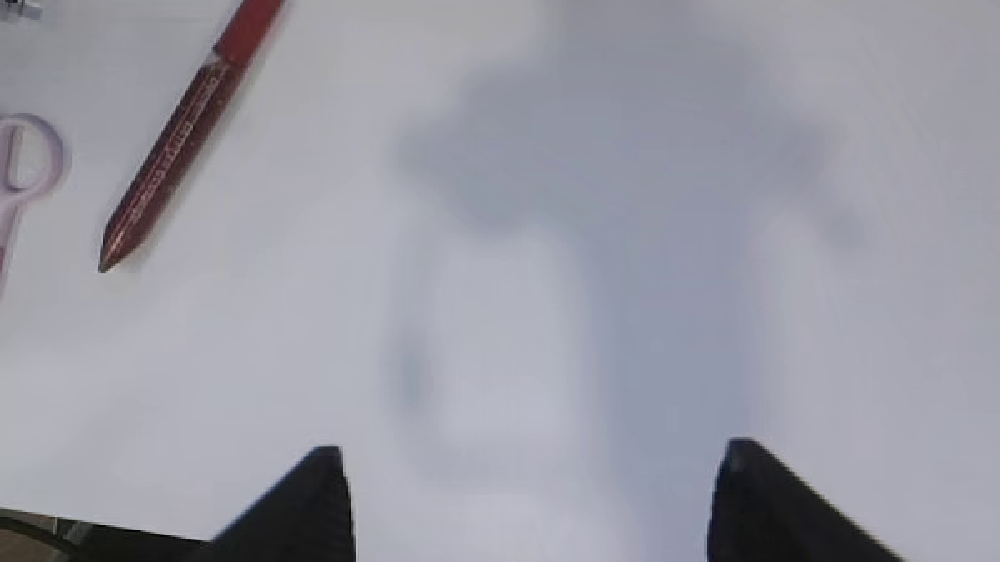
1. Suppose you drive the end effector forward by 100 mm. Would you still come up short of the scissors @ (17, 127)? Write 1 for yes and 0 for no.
1
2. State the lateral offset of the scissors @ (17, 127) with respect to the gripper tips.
left: 202 mm
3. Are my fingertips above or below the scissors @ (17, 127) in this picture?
below
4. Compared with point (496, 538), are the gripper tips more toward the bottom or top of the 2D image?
top
